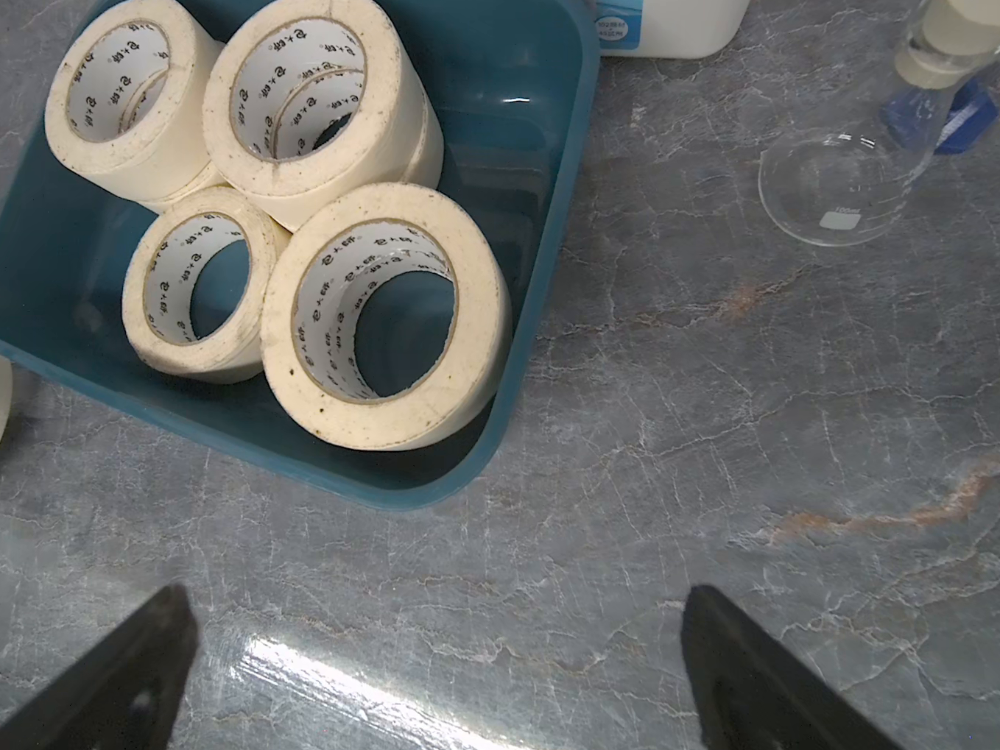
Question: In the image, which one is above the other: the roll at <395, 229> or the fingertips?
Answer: The roll at <395, 229>.

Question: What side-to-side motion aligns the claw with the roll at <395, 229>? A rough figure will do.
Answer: Left: 2cm.

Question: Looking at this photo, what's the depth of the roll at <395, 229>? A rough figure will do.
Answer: 23cm.

